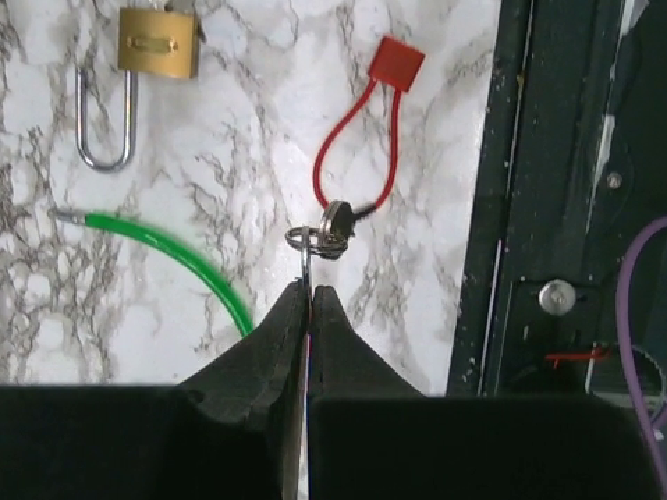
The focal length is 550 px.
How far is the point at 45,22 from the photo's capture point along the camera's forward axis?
407 mm

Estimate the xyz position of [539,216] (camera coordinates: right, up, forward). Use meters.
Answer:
(0.163, 0.027, 0.430)

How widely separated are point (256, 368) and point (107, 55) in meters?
0.398

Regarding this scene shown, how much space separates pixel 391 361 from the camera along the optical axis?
473 millimetres

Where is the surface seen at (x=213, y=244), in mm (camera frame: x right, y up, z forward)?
(-99, 5, 451)

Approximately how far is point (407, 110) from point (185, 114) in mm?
172

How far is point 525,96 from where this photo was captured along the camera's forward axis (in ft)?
1.331

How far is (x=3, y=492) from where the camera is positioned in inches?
1.23

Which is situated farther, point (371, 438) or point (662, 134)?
point (662, 134)

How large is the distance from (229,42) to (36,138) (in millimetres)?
176

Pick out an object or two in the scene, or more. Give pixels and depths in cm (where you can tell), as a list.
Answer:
- brass padlock [158, 43]: 39.1 cm
- small key [332, 227]

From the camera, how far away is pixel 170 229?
449mm

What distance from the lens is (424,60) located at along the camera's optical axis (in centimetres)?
38.5

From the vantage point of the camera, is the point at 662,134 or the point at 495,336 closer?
the point at 662,134

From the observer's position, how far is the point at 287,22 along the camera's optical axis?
1.304 feet

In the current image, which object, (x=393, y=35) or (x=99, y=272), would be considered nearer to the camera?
(x=393, y=35)

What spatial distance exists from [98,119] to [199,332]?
19.4 centimetres

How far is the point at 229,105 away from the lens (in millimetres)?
418
